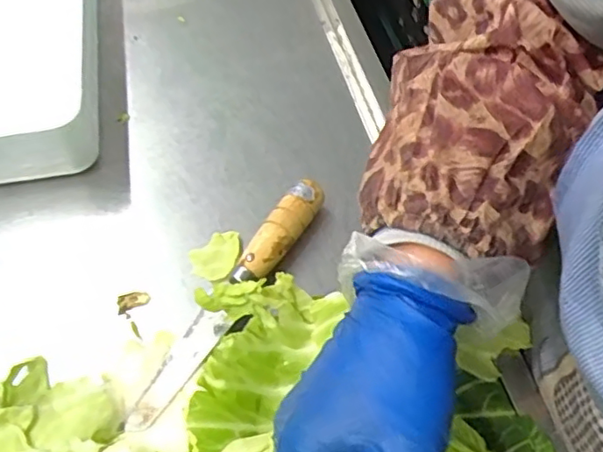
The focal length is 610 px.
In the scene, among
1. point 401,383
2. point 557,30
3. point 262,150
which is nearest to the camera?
point 401,383

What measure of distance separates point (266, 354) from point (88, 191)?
19.6 centimetres

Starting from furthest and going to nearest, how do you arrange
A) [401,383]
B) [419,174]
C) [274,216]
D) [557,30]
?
[274,216]
[557,30]
[419,174]
[401,383]

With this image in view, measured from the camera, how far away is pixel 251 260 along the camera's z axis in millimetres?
399

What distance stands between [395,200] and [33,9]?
0.649 meters

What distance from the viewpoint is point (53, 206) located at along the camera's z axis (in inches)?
17.50

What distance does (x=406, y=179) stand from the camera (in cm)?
27.1

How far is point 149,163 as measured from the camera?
0.464 meters

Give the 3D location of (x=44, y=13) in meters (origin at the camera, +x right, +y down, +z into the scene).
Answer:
(-0.318, -0.263, 0.752)

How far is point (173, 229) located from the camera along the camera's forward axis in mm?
433

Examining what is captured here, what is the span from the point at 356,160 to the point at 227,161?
0.328 ft

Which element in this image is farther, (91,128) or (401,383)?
(91,128)

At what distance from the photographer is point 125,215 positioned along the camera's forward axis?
0.450m

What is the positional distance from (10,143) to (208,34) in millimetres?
215

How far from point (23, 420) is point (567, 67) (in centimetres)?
33.3

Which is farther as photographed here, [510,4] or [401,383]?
[510,4]

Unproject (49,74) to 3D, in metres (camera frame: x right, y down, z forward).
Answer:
(-0.365, -0.220, 0.881)

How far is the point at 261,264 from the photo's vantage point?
1.315ft

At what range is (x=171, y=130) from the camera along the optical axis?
48.5cm

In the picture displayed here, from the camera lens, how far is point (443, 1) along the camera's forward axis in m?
0.349

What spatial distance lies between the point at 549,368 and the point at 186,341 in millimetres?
210

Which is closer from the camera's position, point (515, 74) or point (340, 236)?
point (515, 74)

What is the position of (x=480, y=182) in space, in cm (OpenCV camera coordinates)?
(7.8, -1.9, 26.4)
